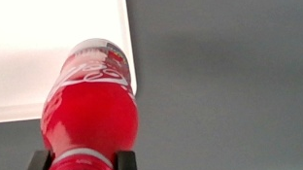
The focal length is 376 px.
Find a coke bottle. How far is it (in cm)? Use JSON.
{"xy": [89, 113], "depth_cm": 17.8}
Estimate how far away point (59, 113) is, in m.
0.183
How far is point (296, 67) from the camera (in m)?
0.467
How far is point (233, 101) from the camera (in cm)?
48.3
